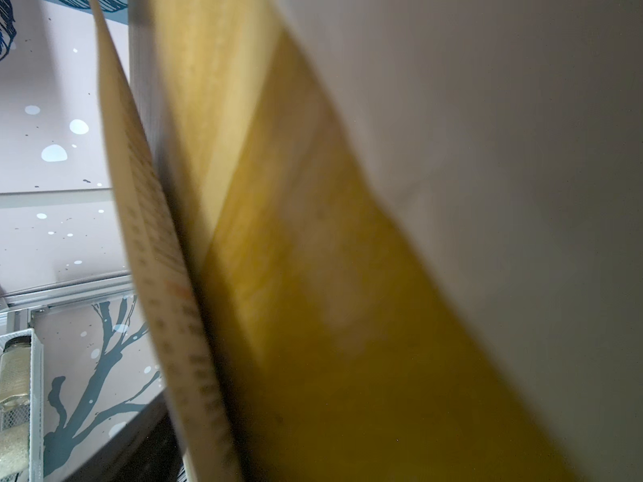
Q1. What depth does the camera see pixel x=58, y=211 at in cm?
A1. 46.6

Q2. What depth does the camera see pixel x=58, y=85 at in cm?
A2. 34.4

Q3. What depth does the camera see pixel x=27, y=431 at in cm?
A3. 40.1

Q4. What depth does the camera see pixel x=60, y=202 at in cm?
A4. 45.6

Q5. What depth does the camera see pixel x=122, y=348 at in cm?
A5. 60.2

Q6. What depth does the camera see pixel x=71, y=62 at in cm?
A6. 33.3

